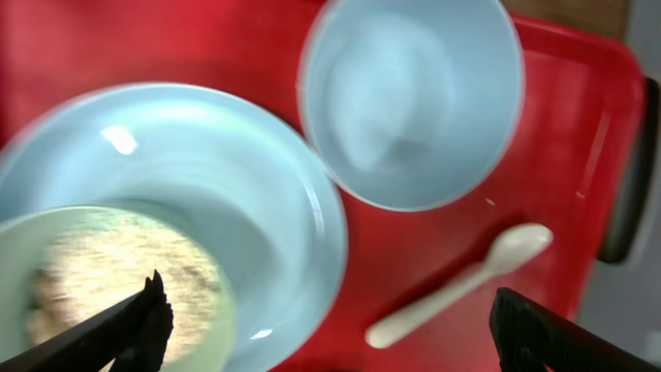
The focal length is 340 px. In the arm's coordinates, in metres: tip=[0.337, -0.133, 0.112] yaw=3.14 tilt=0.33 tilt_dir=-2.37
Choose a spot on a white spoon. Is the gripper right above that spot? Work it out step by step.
White spoon: pixel (466, 284)
Where the gripper would land: (283, 199)
Error right in the image ≈ 0.138 m
Error up in the image ≈ -0.075 m
Image right, in the arm's axes = (cos(yaw), sin(yaw)) = (cos(3.14), sin(3.14)) = (-1.000, 0.002)
Image up, in the arm's axes = (-sin(yaw), cos(yaw)) = (-0.002, -1.000)
Move = error right × image right + error up × image up = 0.138 × (-1.000, 0.002) + (-0.075) × (-0.002, -1.000) = (-0.138, 0.075) m
Target = tip + move = (0.337, -0.133) + (-0.138, 0.075) = (0.199, -0.058) m
Distance to move = √((-0.138)² + 0.075²) = 0.157 m
Lined up (within 0.02 m)? 0.157 ≥ 0.02, so no
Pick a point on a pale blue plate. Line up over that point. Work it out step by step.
Pale blue plate: pixel (207, 164)
Where the gripper would land: (283, 199)
Error right in the image ≈ -0.043 m
Error up in the image ≈ 0.023 m
Image right, in the arm's axes = (cos(yaw), sin(yaw)) = (cos(3.14), sin(3.14)) = (-1.000, 0.002)
Image up, in the arm's axes = (-sin(yaw), cos(yaw)) = (-0.002, -1.000)
Move = error right × image right + error up × image up = -0.043 × (-1.000, 0.002) + 0.023 × (-0.002, -1.000) = (0.043, -0.023) m
Target = tip + move = (0.337, -0.133) + (0.043, -0.023) = (0.380, -0.156) m
Distance to move = √(0.043² + (-0.023)²) = 0.049 m
Lined up already (within 0.02 m)? 0.049 ≥ 0.02, so no
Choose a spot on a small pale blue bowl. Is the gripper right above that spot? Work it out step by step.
Small pale blue bowl: pixel (414, 98)
Where the gripper would land: (283, 199)
Error right in the image ≈ 0.086 m
Error up in the image ≈ 0.062 m
Image right, in the arm's axes = (cos(yaw), sin(yaw)) = (cos(3.14), sin(3.14)) = (-1.000, 0.002)
Image up, in the arm's axes = (-sin(yaw), cos(yaw)) = (-0.002, -1.000)
Move = error right × image right + error up × image up = 0.086 × (-1.000, 0.002) + 0.062 × (-0.002, -1.000) = (-0.086, -0.062) m
Target = tip + move = (0.337, -0.133) + (-0.086, -0.062) = (0.251, -0.195) m
Distance to move = √((-0.086)² + (-0.062)²) = 0.106 m
Lined up (within 0.02 m)? 0.106 ≥ 0.02, so no
